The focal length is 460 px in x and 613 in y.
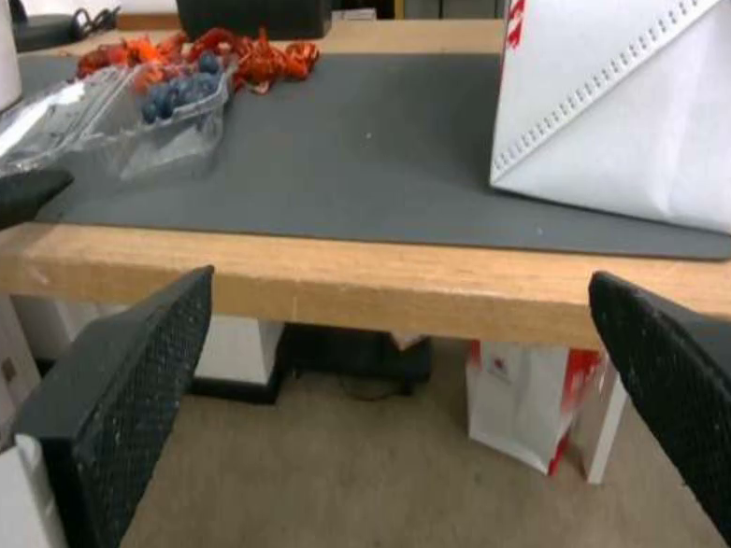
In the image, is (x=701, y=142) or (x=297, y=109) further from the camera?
(x=297, y=109)

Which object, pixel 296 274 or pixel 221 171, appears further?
pixel 221 171

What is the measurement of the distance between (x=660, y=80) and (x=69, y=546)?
0.940ft

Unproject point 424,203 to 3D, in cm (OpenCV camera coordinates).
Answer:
(3.8, -3.4, 29.1)

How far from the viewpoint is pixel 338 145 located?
1.205 ft

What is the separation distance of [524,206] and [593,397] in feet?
2.925

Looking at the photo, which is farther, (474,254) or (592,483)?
(592,483)

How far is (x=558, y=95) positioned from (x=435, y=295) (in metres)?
0.118

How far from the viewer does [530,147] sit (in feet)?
0.901

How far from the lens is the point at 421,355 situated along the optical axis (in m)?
1.284

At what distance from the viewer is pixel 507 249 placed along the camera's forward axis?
0.824 ft

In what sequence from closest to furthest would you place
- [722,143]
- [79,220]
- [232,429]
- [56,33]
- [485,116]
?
[722,143], [79,220], [485,116], [56,33], [232,429]

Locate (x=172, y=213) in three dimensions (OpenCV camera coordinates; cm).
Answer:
(-12.6, -3.0, 29.4)

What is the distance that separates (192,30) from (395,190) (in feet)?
1.795

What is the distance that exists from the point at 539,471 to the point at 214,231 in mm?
1040

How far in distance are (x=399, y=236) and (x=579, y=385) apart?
0.891m

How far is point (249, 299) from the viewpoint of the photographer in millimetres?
247

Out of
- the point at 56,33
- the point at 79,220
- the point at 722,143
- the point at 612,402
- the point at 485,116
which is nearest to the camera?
the point at 722,143

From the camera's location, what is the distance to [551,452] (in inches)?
41.84

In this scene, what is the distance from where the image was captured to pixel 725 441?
0.080 meters

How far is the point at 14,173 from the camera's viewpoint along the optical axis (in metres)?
0.286

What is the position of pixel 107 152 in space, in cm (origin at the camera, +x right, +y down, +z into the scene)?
(-17.5, -6.2, 30.2)

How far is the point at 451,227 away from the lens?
269 millimetres
